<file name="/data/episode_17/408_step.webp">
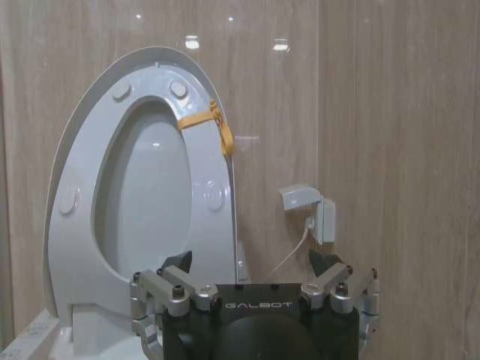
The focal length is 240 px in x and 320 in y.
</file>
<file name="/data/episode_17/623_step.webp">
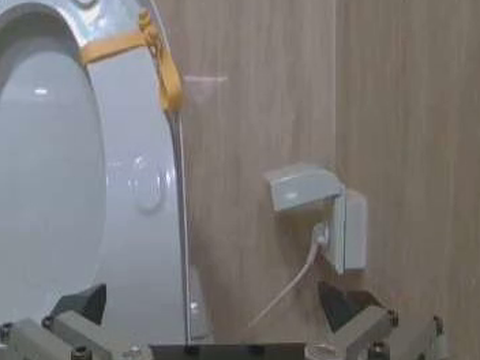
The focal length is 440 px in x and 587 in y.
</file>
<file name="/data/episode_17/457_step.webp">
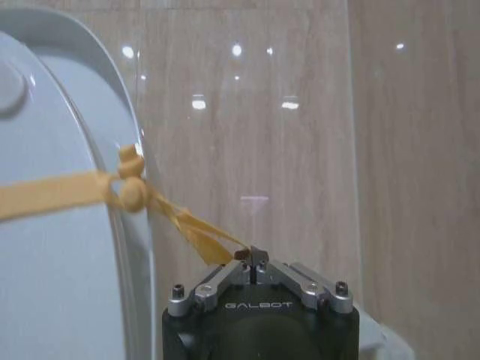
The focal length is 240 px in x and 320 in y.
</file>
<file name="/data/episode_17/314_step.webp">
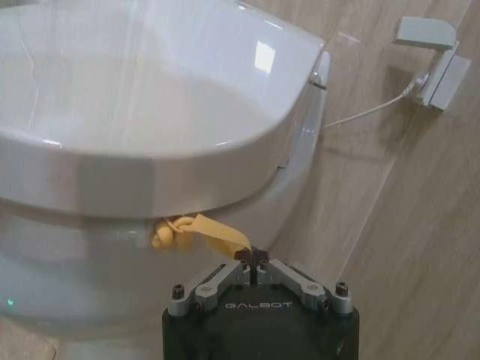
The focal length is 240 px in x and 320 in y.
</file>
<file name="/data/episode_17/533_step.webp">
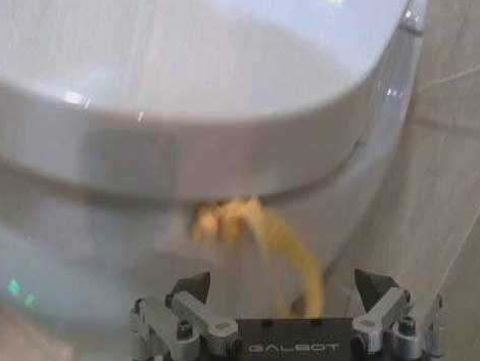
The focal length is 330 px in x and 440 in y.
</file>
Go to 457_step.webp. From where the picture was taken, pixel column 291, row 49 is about 0.626 meters away.
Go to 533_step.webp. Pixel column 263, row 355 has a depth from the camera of 0.119 meters.
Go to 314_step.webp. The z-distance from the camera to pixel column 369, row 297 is 0.550 meters.
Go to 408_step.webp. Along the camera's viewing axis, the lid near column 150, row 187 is 0.549 meters out.
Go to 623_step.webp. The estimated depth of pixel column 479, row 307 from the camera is 0.452 meters.
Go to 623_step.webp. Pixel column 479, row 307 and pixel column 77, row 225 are 0.443 meters apart.
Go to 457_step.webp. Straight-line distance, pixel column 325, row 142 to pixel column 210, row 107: 0.297 meters.
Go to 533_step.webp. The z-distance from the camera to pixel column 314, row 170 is 0.239 meters.
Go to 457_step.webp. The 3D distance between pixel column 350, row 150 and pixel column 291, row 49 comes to 0.246 meters.
